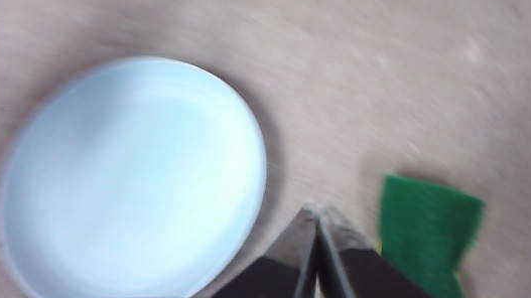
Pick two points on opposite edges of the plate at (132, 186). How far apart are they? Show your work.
True size ≈ 19.0 cm
Edges: (0, 193), (265, 169)
Apparent size = √((265 - 0)² + (193 - 169)²) = 266 px
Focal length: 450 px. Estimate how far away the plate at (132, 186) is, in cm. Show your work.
Depth = focal length · true size / apparent size = 450 · 19.0 / 266 = 32.1 cm
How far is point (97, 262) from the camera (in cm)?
32.5
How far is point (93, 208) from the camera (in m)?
0.342
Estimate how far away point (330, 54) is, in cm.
38.6
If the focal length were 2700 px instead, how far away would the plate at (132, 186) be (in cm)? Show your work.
Depth = focal length · true size / apparent size = 2700 · 19.0 / 266 = 192.9 cm
